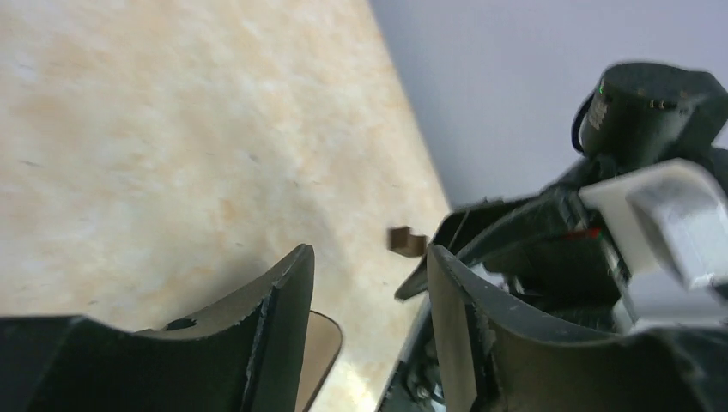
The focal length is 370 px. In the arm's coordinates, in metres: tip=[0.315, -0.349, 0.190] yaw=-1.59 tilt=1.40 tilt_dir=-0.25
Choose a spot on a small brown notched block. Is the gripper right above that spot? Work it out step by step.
Small brown notched block: at (408, 245)
Where the gripper would land: (159, 297)
Offset right in the picture ~ 0.289 m
Offset up in the picture ~ 0.109 m
Picture right, in the arm's axes = (cos(yaw), sin(yaw)) = (cos(-1.59), sin(-1.59)) = (-0.019, -1.000)
Picture up, in the arm's axes = (-sin(yaw), cos(yaw)) = (1.000, -0.019)
Move = offset right * picture right + offset up * picture up = 0.289 * (-0.019, -1.000) + 0.109 * (1.000, -0.019) = (0.104, -0.291) m
New position = tip + move = (0.315, -0.349) + (0.104, -0.291) = (0.419, -0.640) m
Distance to move = sqrt(0.104**2 + (-0.291)**2) = 0.309 m
Lined up (within 0.02 m)? 0.309 >= 0.02, so no
